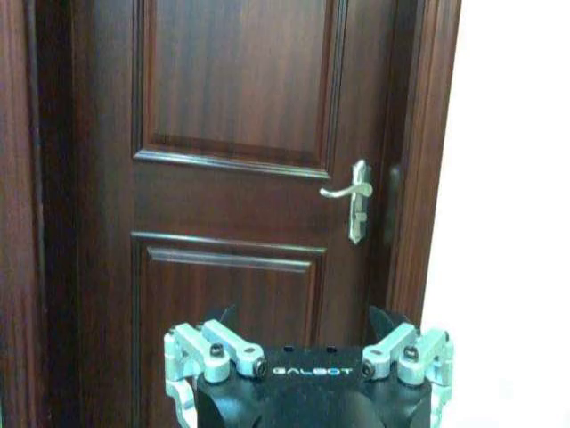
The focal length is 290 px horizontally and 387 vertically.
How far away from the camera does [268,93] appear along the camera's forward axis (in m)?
0.63

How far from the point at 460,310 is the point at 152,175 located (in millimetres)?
711

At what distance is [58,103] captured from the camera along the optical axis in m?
0.56

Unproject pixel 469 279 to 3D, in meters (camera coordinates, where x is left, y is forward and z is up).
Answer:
(-0.393, 0.628, -0.100)

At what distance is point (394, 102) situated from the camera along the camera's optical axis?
2.036 feet

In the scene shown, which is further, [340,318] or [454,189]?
[340,318]

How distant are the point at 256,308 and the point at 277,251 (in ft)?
0.39

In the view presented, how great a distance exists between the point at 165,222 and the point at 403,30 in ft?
1.96

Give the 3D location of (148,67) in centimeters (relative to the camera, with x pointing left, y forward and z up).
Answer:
(29.5, 60.6, 23.7)

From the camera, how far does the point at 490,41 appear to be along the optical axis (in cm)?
57.1

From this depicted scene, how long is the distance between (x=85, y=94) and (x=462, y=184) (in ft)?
2.62

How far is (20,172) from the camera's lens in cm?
51.3

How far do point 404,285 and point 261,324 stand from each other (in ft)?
1.10

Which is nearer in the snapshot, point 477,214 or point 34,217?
point 34,217

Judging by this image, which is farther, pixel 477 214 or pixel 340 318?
pixel 340 318

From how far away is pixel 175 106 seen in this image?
0.62 meters

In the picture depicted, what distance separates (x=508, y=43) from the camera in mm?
572

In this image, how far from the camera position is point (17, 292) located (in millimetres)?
537

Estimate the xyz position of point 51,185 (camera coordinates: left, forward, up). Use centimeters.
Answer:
(46.0, 56.0, 4.7)

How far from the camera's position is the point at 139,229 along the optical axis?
65.0cm

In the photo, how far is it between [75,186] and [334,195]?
0.56m
